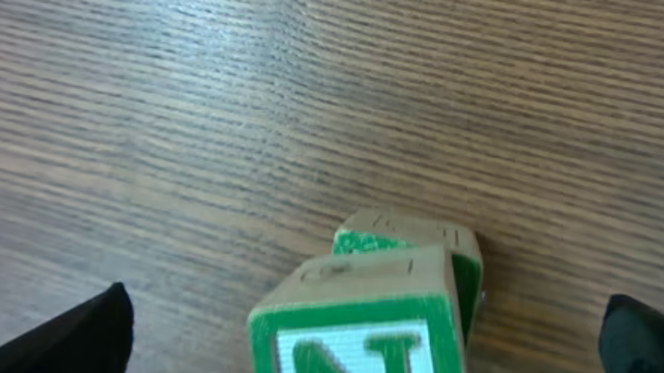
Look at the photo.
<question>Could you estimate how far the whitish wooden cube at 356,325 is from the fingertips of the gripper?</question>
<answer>roughly 27 mm</answer>
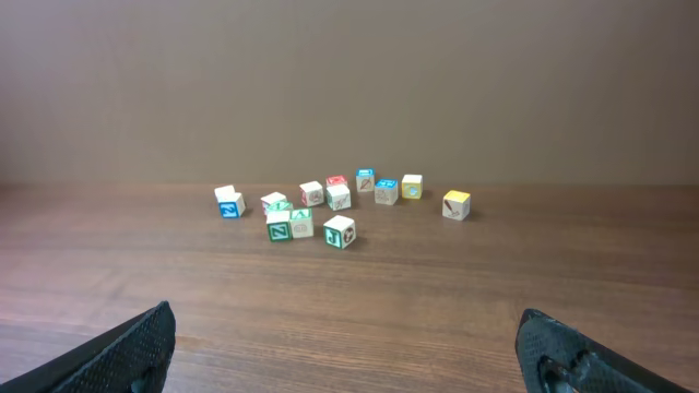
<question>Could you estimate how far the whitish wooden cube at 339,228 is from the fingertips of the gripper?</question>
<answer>roughly 361 mm</answer>
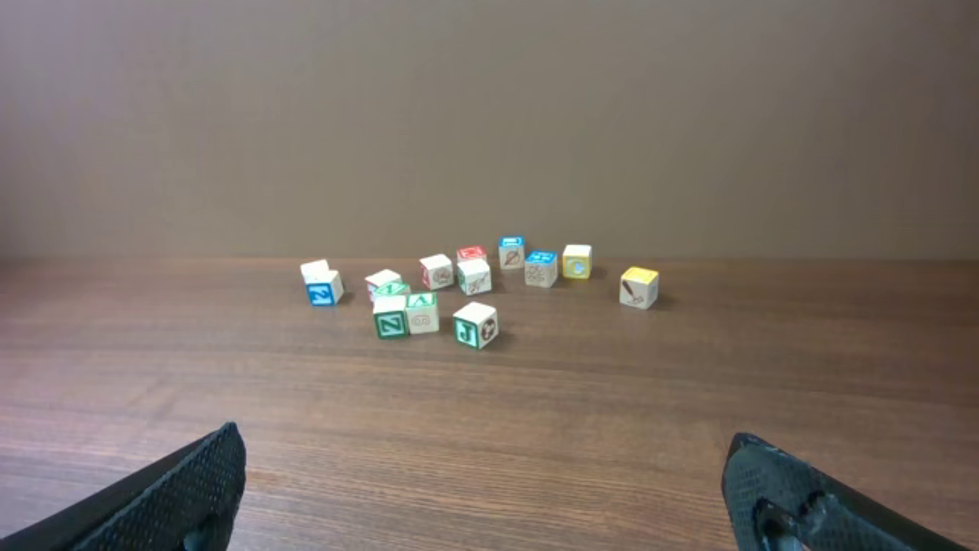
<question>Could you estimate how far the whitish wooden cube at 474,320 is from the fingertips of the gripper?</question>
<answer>roughly 361 mm</answer>
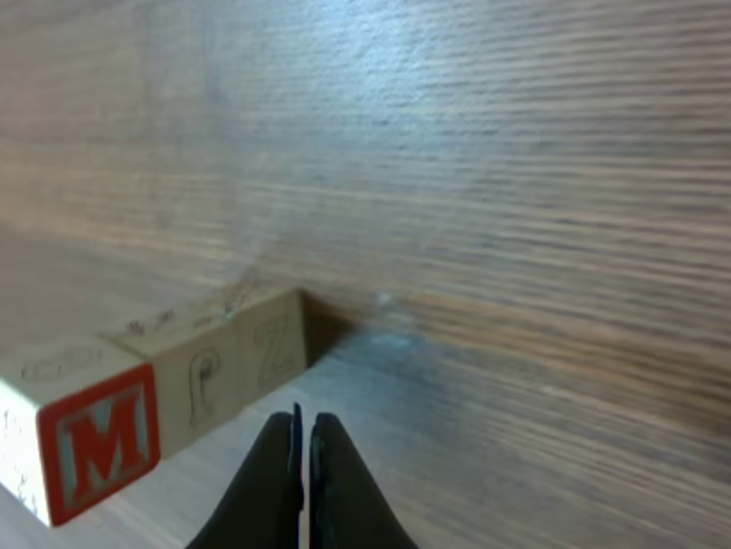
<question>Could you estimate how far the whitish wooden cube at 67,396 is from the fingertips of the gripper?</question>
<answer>roughly 60 mm</answer>
